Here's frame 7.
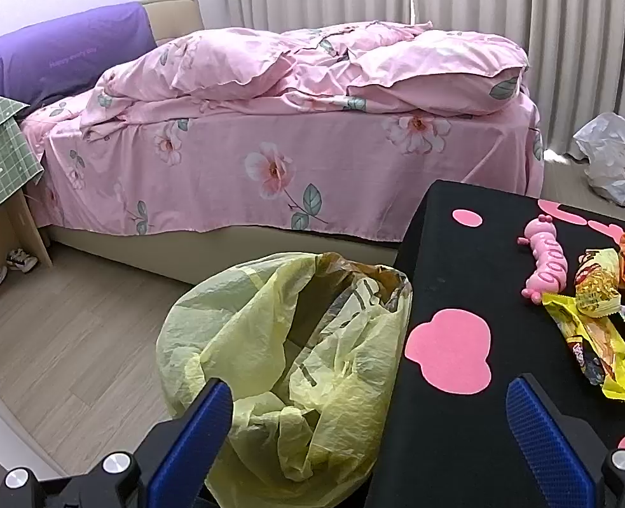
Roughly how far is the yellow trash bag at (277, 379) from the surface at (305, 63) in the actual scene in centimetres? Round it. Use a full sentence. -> The surface at (305, 63) lies at a distance from the yellow trash bag at (277, 379) of about 65 cm.
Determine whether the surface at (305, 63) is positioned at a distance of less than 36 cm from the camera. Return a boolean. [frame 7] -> false
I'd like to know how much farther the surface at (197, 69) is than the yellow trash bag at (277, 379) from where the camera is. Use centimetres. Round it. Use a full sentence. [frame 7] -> The surface at (197, 69) is farther from the camera than the yellow trash bag at (277, 379) by 40 cm.
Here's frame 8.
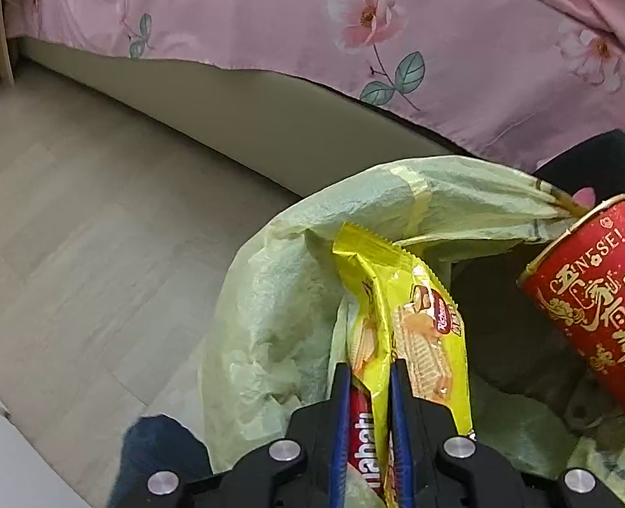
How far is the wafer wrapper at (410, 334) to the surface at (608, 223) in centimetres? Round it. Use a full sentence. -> The wafer wrapper at (410, 334) and the surface at (608, 223) sit about 10 cm from each other.
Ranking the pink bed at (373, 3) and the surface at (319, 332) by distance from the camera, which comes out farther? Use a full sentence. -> Between the pink bed at (373, 3) and the surface at (319, 332), the one lying at greater depth is the pink bed at (373, 3).
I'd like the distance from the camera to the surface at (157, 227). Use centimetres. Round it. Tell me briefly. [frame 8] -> The surface at (157, 227) is at a depth of 77 cm.
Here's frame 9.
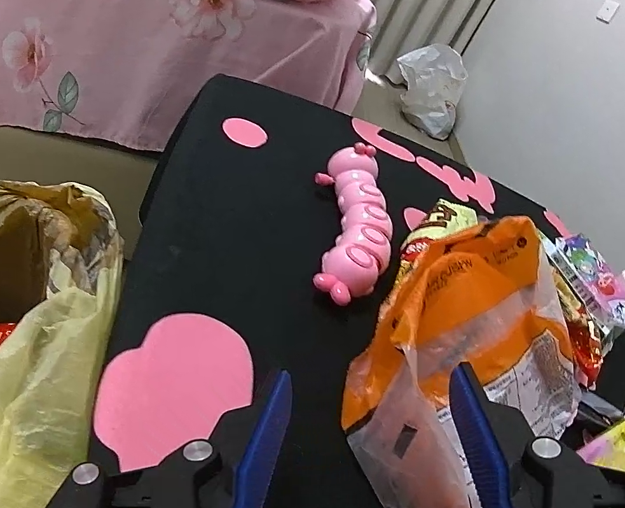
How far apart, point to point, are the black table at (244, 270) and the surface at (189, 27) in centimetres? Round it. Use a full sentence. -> As the crow flies, the black table at (244, 270) to the surface at (189, 27) is 39 cm.
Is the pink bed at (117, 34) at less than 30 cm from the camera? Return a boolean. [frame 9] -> false
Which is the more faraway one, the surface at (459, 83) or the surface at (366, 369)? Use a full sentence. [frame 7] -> Out of the surface at (459, 83) and the surface at (366, 369), the one further from the camera is the surface at (459, 83).
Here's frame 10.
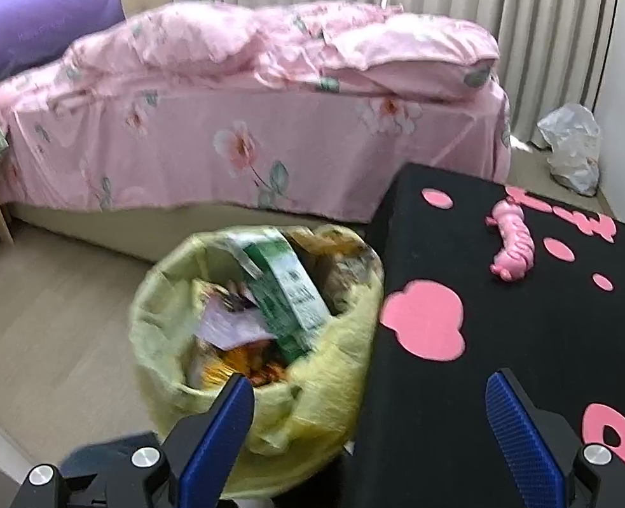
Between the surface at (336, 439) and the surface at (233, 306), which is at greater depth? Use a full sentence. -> In terms of distance to the camera, between the surface at (336, 439) and the surface at (233, 306) the larger belongs to the surface at (233, 306).
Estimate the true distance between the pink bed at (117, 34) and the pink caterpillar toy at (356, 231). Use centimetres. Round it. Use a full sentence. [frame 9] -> The distance of the pink bed at (117, 34) from the pink caterpillar toy at (356, 231) is about 46 cm.
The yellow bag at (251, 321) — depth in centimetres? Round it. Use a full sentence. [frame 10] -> The distance between the camera and the yellow bag at (251, 321) comes out to 36 cm.
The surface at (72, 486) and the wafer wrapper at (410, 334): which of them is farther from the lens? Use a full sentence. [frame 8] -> Comparing how far the surface at (72, 486) and the wafer wrapper at (410, 334) are from the camera, the farther is the surface at (72, 486).
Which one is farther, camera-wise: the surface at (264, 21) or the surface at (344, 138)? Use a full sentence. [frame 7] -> Out of the surface at (264, 21) and the surface at (344, 138), the one further from the camera is the surface at (264, 21).
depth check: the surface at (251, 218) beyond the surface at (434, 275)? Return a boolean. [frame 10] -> true
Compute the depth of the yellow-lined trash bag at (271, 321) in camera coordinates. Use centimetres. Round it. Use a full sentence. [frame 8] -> The depth of the yellow-lined trash bag at (271, 321) is 12 cm.
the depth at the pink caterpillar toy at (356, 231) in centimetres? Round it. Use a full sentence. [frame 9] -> The pink caterpillar toy at (356, 231) lies at roughly 23 cm from the camera.
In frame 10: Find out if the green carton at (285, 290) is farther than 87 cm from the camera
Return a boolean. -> false
